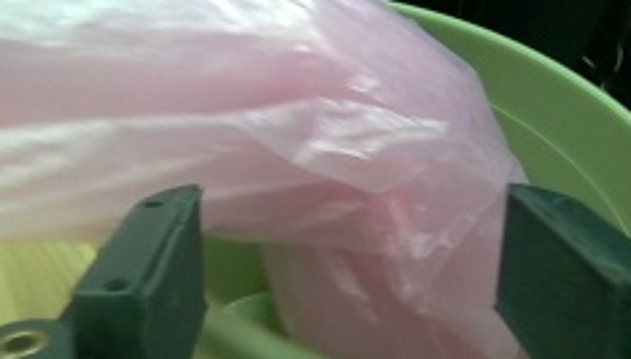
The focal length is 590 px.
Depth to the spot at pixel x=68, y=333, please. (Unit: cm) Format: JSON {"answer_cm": 6}
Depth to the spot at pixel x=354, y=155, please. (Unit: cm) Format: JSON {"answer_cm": 16}
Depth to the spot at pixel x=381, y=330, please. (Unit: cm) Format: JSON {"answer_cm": 17}
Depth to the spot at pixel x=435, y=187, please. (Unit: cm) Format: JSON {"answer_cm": 17}
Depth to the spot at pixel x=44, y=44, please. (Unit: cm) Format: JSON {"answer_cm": 14}
